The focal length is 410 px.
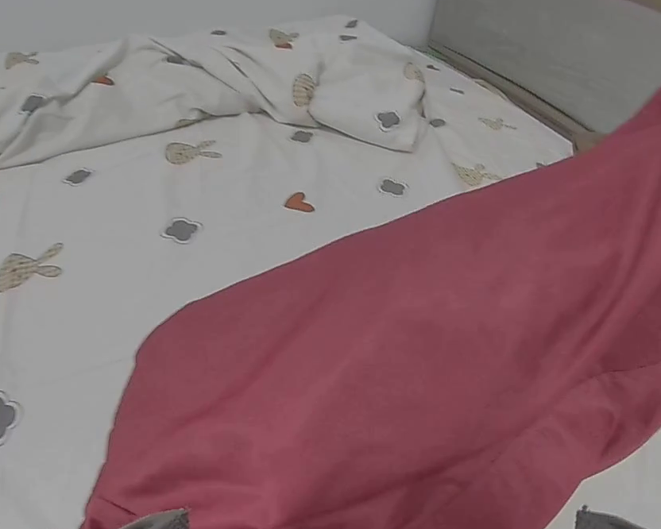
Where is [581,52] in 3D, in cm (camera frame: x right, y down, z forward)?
(55.7, -50.4, 79.4)

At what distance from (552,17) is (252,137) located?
30.70 inches

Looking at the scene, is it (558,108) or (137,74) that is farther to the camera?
(558,108)

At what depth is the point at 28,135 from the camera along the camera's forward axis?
0.551 m

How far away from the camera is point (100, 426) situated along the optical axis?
0.286m

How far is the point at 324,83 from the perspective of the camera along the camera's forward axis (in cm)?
67.8

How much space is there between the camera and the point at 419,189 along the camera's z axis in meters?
0.579

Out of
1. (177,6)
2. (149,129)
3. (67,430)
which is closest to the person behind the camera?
(67,430)

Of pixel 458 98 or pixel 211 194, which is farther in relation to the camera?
pixel 458 98

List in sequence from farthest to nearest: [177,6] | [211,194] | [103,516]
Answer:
[177,6] > [211,194] > [103,516]

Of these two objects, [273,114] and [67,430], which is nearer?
[67,430]

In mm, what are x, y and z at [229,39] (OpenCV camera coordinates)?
(-223, -489, 843)

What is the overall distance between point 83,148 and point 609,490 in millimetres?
790

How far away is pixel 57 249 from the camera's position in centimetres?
42.9

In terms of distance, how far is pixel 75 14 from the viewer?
0.783m

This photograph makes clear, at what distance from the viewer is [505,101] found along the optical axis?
97.6cm

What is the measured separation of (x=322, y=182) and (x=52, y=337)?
376 millimetres

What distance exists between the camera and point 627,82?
713 mm

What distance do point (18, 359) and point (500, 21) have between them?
123.4 cm

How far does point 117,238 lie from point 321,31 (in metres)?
0.779

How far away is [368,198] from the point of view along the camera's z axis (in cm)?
54.6

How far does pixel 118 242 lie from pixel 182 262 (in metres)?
0.087

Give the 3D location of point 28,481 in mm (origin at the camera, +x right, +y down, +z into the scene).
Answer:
(-229, 152, 244)
